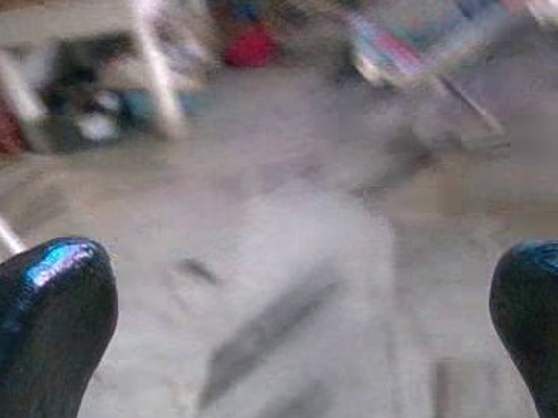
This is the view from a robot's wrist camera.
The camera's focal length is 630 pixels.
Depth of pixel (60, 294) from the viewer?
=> About 0.079 metres
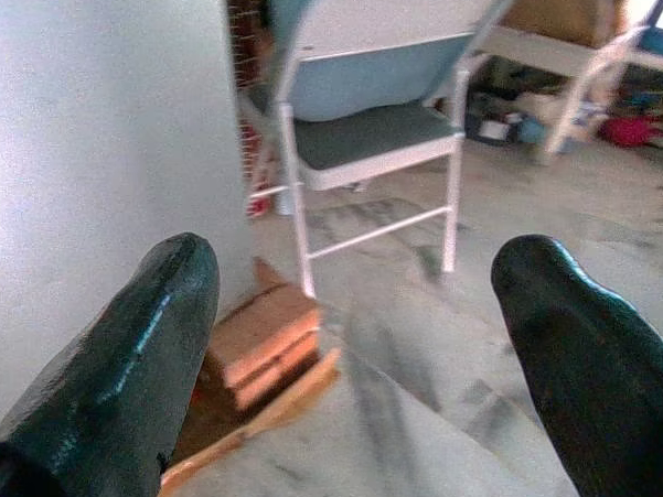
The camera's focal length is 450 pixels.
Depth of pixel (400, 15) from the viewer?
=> About 0.699 metres
